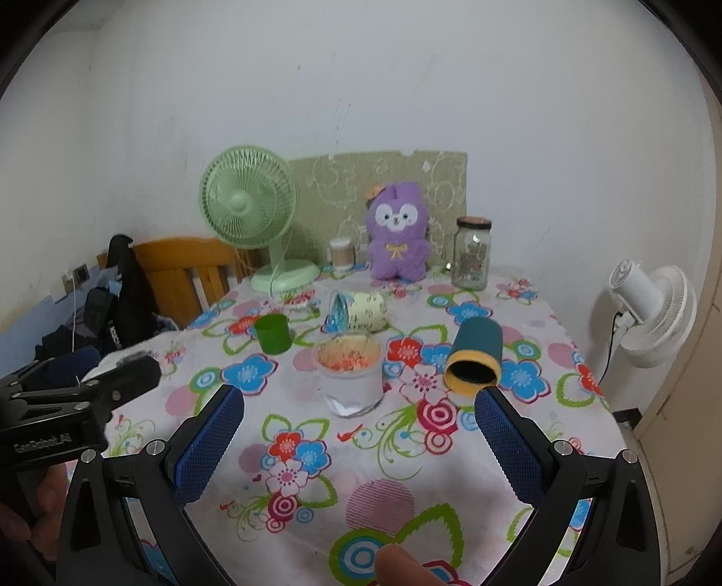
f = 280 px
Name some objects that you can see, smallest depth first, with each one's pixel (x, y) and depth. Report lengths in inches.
- teal and yellow cup: [473, 364], 13.4 in
- small green cup: [272, 330], 15.1 in
- green desk fan: [248, 195], 18.4 in
- glass jar: [469, 267], 20.4 in
- purple plush toy: [397, 219], 22.4 in
- toothpick container: [341, 249], 26.2 in
- wooden chair: [168, 264], 31.8 in

